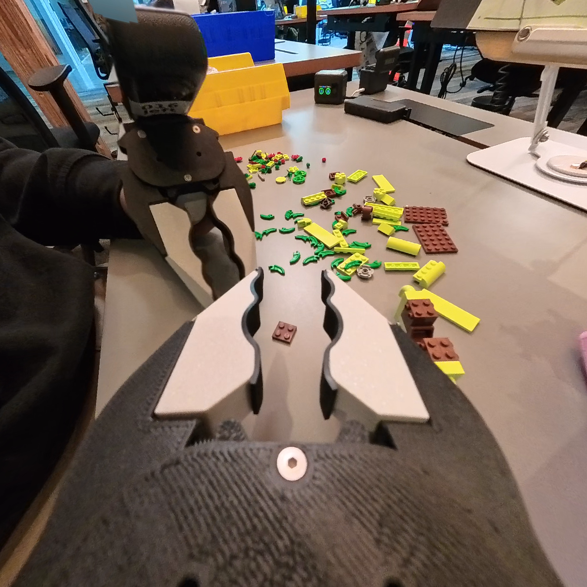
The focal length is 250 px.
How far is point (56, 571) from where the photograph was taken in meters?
0.040

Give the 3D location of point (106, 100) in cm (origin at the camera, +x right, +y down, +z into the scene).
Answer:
(-272.4, -280.9, 358.3)

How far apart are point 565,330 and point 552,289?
0.149 feet

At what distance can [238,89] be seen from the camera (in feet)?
1.572

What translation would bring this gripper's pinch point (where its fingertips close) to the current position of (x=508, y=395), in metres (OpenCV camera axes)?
(0.143, 0.082, 0.011)

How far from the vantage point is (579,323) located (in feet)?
0.639

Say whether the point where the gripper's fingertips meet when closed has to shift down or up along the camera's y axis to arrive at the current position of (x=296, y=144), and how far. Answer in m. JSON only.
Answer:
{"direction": "up", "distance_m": 0.274}

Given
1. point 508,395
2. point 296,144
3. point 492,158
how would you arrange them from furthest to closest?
point 296,144
point 492,158
point 508,395

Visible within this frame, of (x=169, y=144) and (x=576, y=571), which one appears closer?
(x=576, y=571)

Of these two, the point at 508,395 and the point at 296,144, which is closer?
the point at 508,395

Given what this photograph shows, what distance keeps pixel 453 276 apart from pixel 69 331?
0.334 metres

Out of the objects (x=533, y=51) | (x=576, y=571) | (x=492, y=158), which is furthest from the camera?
(x=492, y=158)

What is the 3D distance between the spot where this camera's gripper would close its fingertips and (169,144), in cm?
14.6

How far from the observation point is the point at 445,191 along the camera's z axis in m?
0.335

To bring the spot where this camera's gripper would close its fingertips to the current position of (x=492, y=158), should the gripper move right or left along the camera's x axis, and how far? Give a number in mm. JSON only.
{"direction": "right", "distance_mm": 308}

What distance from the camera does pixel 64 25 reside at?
359.7cm

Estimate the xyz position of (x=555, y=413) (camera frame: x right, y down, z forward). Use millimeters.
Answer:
(165, 76, 155)

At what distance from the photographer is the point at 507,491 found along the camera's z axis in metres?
0.049

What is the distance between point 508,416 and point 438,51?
277.5cm

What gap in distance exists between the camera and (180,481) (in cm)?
4.7

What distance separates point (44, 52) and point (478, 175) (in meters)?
2.058

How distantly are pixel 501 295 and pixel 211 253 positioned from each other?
0.287 metres

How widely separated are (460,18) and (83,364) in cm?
57.0

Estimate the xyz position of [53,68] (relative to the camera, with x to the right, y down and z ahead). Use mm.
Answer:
(-796, -746, 816)

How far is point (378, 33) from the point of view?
8.928 ft

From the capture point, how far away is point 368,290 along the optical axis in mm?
230

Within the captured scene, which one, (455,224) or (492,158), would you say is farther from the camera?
(492,158)
